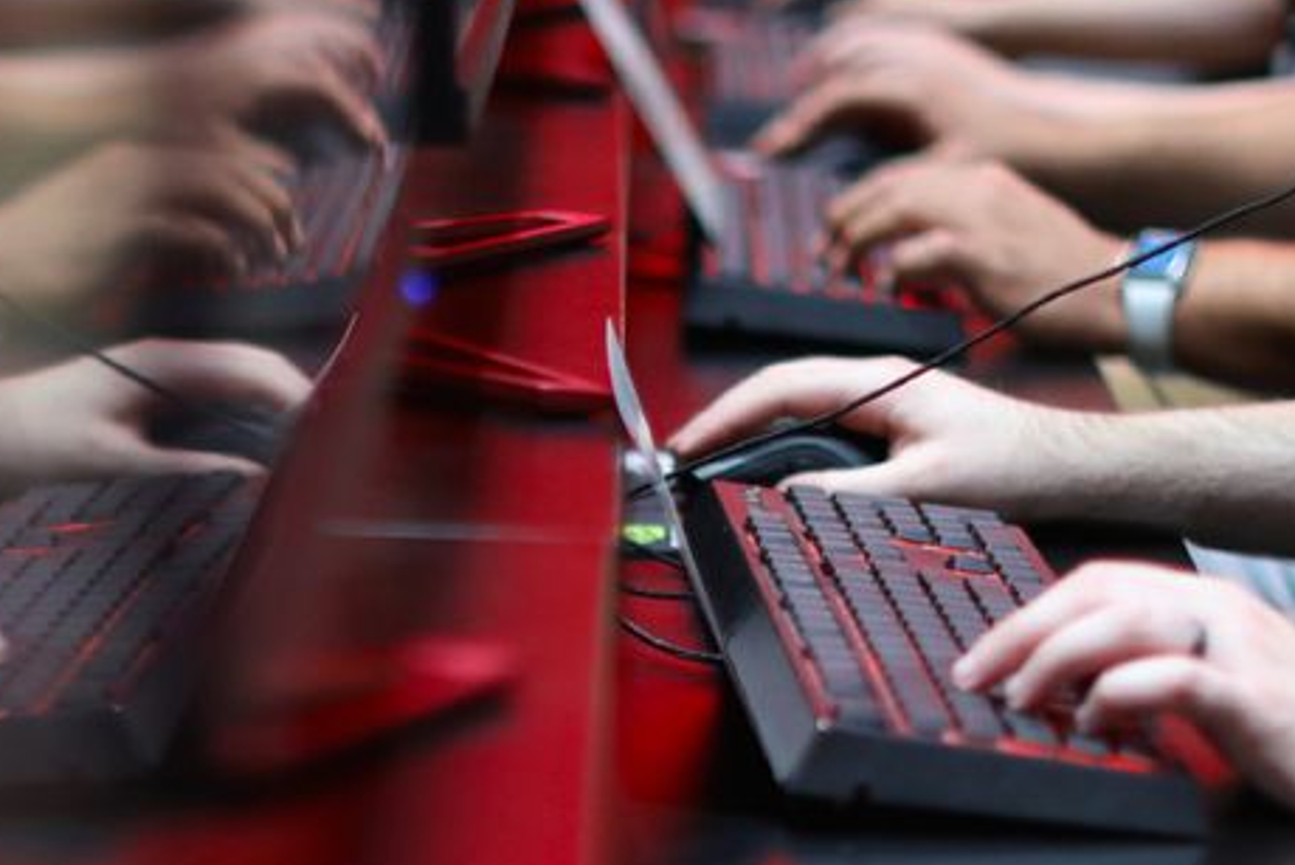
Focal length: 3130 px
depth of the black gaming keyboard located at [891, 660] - 120.8 centimeters.
